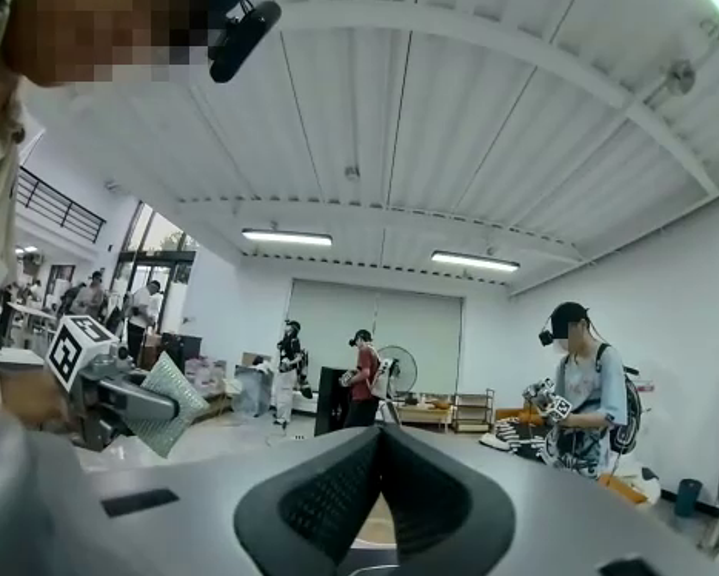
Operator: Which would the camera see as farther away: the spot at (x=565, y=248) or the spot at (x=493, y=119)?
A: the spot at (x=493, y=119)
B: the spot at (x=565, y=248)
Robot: B
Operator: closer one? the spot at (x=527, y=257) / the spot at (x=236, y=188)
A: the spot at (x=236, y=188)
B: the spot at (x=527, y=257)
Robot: A
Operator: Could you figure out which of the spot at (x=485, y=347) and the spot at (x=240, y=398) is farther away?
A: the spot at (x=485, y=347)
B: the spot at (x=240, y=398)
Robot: A
